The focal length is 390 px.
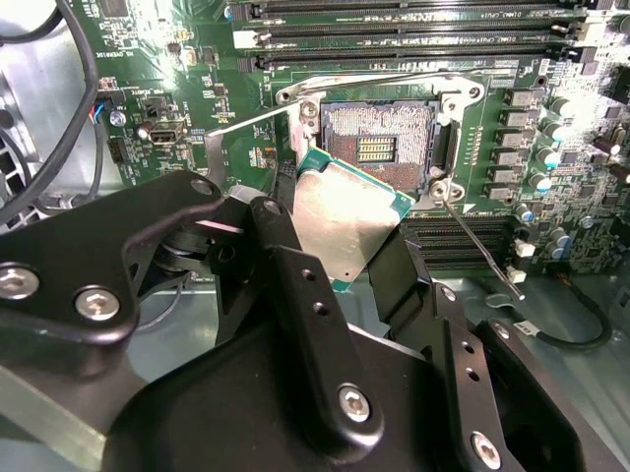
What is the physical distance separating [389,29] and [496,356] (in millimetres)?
144

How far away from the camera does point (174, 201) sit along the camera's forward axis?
9.9 cm

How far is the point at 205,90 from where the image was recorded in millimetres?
193

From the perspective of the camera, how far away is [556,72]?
0.187m

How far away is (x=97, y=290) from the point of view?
66mm

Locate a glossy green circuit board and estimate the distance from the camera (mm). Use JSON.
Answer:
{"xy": [295, 59], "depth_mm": 182}

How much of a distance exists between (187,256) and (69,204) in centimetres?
17.6

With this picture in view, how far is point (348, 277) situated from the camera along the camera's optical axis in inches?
6.39

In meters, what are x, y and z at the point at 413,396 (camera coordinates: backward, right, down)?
(-0.082, 0.021, 0.035)

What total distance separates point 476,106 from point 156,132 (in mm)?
161

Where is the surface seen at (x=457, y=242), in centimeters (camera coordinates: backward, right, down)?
(-24.1, 8.9, 0.6)

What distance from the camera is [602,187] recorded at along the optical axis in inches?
8.65

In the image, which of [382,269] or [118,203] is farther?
[382,269]

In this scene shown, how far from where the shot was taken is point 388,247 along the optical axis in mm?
152

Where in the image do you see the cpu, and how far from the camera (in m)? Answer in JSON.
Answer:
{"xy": [345, 216], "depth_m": 0.149}

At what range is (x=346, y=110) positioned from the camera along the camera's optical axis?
194mm

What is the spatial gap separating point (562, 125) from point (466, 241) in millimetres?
82

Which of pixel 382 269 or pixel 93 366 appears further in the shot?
pixel 382 269

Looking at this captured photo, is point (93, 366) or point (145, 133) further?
point (145, 133)
